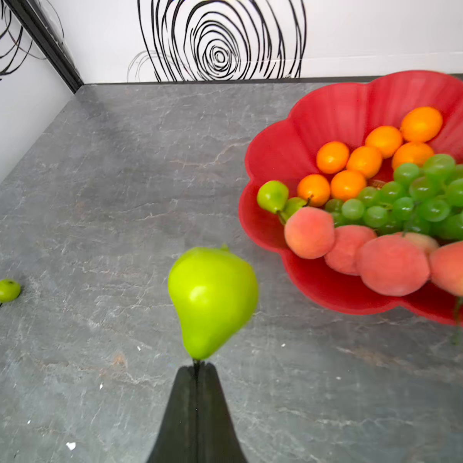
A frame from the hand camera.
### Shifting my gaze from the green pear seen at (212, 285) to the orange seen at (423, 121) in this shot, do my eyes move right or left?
right

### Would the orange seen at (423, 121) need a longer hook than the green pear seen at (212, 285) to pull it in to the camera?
yes

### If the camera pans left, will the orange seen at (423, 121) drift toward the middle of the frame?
no

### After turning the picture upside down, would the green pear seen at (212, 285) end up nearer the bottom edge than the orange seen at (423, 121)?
no

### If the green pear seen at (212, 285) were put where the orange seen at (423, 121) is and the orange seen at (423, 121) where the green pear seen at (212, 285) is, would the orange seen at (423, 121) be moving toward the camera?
yes

